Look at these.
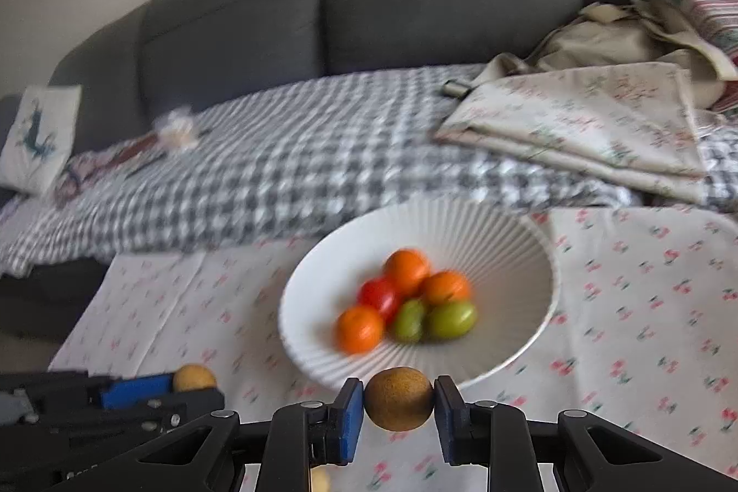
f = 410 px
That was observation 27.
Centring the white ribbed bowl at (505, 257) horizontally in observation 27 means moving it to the left.
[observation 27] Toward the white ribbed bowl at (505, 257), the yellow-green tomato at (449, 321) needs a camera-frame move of 0.051 m right, 0.049 m up and 0.043 m forward.
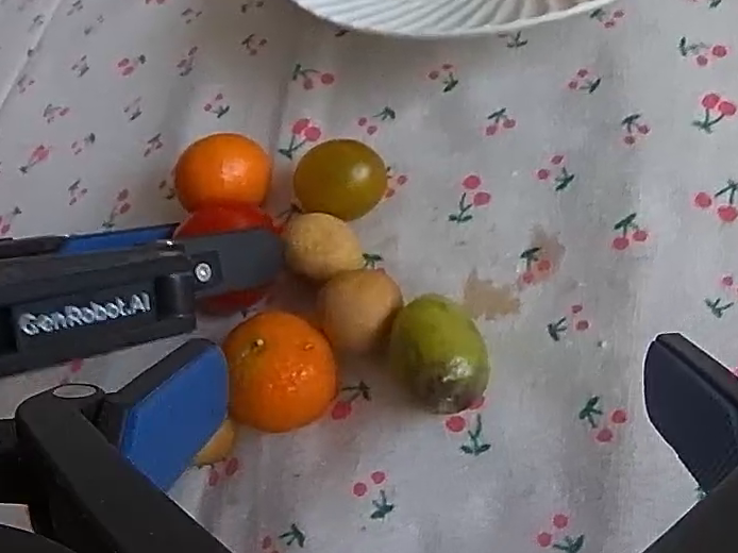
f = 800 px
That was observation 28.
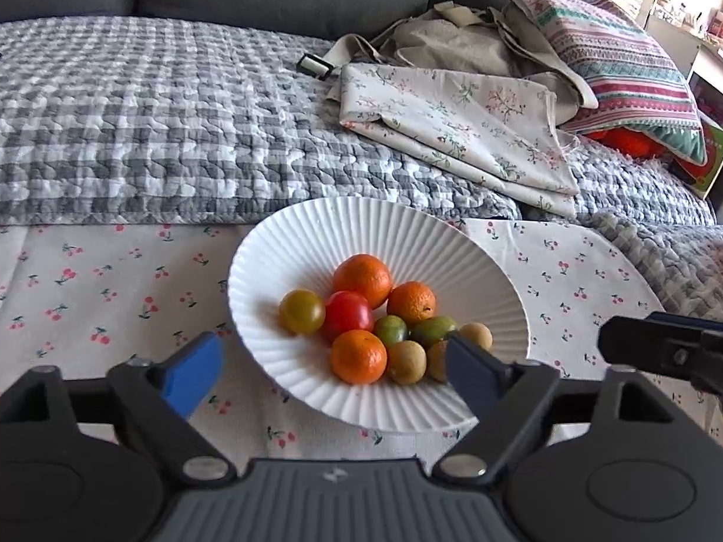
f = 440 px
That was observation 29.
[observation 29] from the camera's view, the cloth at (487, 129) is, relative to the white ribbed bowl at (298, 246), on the right.
